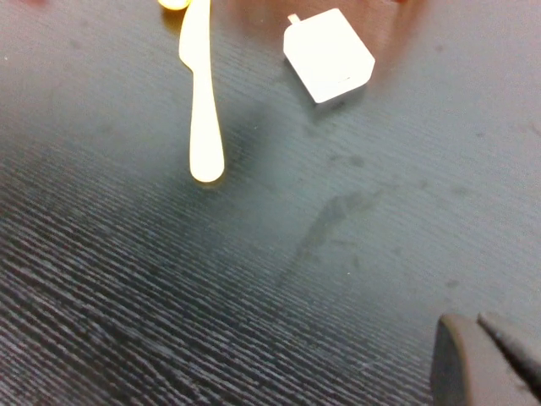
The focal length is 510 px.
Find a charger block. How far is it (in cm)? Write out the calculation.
Position in the image: (329, 55)
Edge pixels: (304, 19), (351, 90)
Size in the image = sqrt((351 - 304)^2 + (90 - 19)^2) = 85 px
Physical size ≈ 6.1 cm
Depth = focal length * physical size / size in the image = 510 * 6.1 / 85 = 36.6 cm
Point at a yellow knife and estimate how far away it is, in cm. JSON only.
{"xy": [200, 94], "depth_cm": 37.9}
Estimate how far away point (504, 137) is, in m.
0.370
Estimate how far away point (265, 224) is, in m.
0.341
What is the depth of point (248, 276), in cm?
32.7
